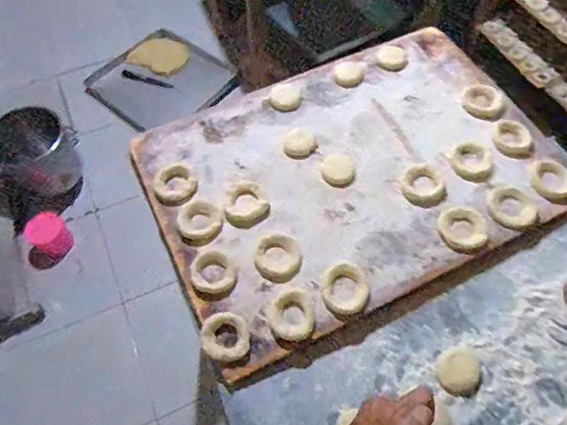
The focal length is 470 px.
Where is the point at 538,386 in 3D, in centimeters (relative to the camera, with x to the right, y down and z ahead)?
(31.2, 21.4, 56.9)

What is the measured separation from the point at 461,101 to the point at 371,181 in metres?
0.216

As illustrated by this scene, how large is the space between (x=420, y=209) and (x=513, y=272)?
0.152 metres

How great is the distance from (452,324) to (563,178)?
0.938ft

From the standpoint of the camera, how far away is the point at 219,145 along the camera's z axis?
742 millimetres

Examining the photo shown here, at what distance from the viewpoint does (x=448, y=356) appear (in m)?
0.577

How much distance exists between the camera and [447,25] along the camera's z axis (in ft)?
6.030

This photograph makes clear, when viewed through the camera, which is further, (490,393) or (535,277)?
(535,277)

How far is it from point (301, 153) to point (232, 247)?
7.50 inches

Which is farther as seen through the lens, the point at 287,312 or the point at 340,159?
the point at 340,159

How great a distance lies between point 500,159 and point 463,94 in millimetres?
130

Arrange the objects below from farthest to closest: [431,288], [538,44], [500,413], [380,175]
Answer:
[538,44], [380,175], [431,288], [500,413]

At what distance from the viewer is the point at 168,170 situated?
2.349ft

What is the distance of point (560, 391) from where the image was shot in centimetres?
56.3

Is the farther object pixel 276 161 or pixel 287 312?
pixel 276 161

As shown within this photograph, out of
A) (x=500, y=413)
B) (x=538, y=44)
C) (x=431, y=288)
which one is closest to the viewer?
(x=500, y=413)

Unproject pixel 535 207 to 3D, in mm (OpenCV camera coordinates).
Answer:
(372, -7, 682)

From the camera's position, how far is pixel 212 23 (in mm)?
1864

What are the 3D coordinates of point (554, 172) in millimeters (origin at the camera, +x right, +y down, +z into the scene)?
(408, -60, 695)

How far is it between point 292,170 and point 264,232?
118 millimetres

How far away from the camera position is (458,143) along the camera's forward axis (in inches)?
27.73

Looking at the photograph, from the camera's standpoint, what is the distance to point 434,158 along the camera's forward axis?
27.62 inches

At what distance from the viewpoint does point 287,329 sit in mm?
594
